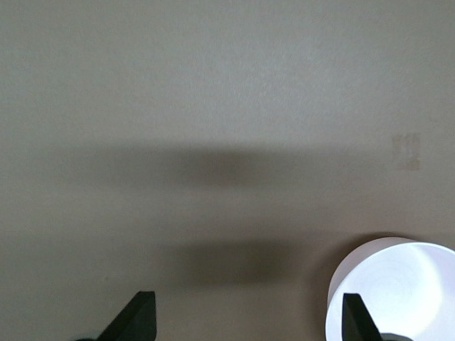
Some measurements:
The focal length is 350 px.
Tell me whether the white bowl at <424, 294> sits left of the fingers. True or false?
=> False.
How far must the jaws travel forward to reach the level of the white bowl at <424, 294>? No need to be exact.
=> Approximately 12 cm.
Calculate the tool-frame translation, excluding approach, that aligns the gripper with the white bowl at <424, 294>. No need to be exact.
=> Right: 14 cm / down: 5 cm.
